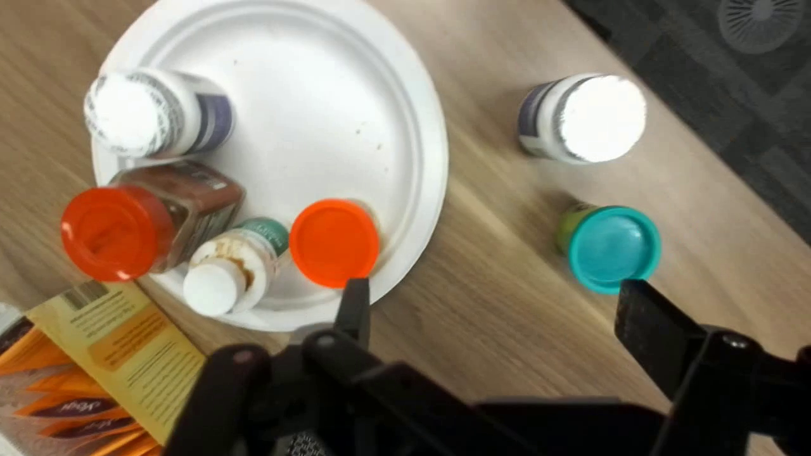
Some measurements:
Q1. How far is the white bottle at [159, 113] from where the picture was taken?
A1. 21.9 centimeters.

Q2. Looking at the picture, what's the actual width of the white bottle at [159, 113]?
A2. 4.3 centimeters.

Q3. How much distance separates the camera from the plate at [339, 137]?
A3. 30.2 centimeters.

